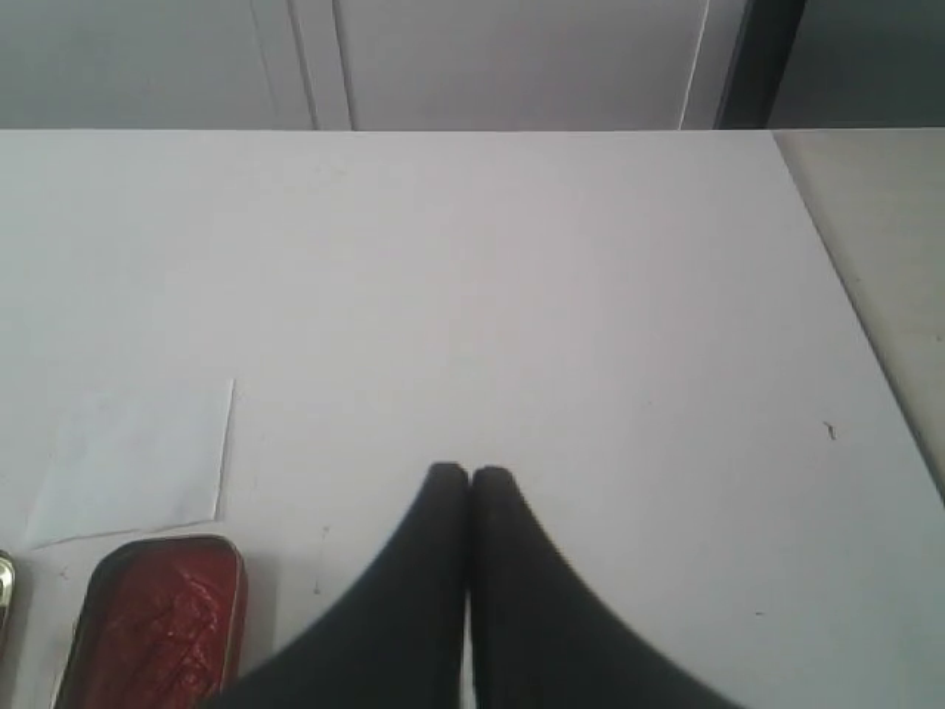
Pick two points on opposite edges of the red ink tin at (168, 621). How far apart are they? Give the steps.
True size: about 8.5 cm
Edges: (78, 621), (242, 621)
Size in pixels = 242 - 78 = 164 px
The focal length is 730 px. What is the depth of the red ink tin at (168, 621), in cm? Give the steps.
Distance from the camera = focal length * true size / size in pixels = 730 * 8.5 / 164 = 37.8 cm
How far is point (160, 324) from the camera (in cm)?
55.7
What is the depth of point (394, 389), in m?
0.50
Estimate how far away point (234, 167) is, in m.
0.69
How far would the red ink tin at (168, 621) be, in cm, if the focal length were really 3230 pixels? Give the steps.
Distance from the camera = focal length * true size / size in pixels = 3230 * 8.5 / 164 = 167.4 cm
